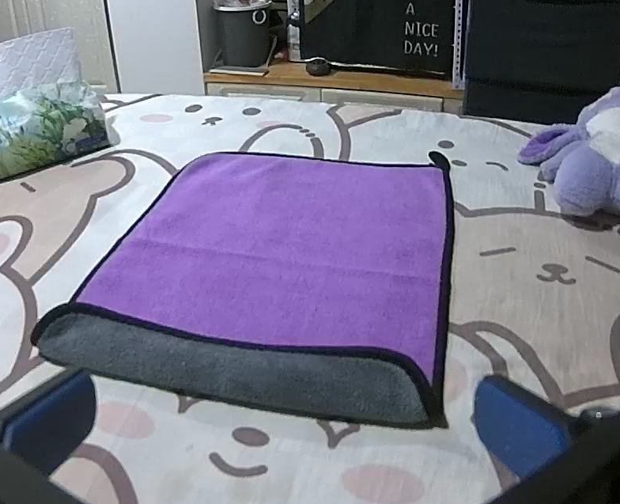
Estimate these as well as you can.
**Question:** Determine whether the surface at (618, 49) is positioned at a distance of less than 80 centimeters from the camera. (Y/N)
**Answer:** N

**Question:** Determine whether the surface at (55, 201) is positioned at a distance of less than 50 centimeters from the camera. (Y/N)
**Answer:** N

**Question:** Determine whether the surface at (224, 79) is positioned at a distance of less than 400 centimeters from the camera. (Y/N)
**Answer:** Y

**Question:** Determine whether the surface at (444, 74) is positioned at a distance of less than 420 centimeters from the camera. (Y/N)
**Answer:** Y

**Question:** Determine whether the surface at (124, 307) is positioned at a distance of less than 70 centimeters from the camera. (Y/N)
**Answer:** Y

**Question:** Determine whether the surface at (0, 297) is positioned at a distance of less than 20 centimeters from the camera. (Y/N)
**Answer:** N

